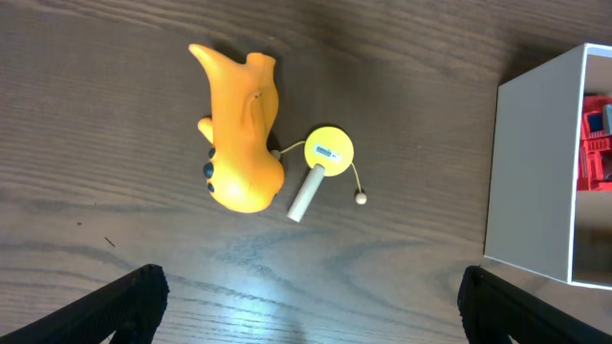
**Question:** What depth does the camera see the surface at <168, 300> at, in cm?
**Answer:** approx. 30.5 centimetres

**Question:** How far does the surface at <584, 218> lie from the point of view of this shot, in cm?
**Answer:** approx. 33.1 centimetres

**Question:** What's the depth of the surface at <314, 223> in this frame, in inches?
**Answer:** approx. 12.5 inches

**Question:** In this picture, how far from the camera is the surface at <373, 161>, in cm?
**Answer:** approx. 32.5 centimetres

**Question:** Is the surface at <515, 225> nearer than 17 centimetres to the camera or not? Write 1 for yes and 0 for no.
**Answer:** 0

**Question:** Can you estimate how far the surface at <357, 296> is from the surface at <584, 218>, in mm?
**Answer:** approx. 260 millimetres

